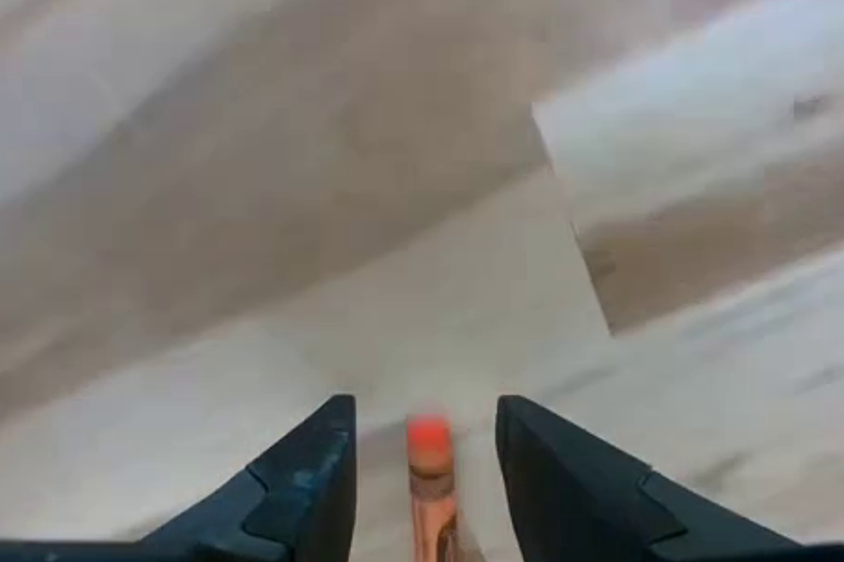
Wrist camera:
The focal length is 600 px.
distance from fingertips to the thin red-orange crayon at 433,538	2.8 centimetres.
